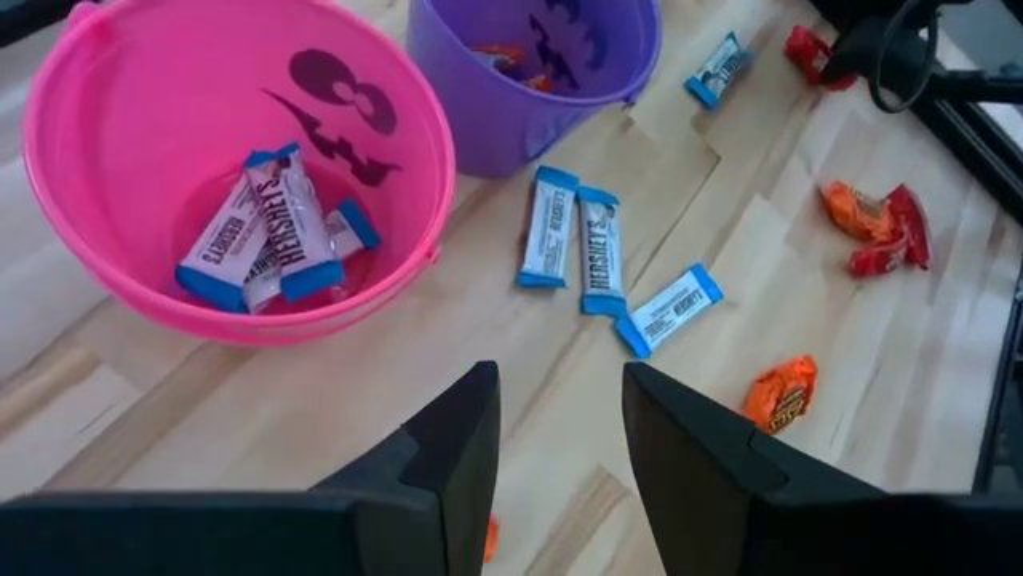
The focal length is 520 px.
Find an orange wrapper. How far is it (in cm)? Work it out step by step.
Pixel: (779, 397)
Edges: (767, 373), (799, 414)
Apparent size = √((799 − 767)² + (414 − 373)²) = 52 px
Physical size ≈ 3.6 cm
Distance = focal length × physical size / apparent size = 520 × 3.6 / 52 = 36.0 cm
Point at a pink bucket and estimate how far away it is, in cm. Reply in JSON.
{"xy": [186, 82], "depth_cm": 23.1}
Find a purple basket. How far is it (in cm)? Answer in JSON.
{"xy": [587, 40], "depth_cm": 34.4}
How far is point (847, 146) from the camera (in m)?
0.526
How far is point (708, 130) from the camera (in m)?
0.456
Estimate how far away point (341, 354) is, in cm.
29.5
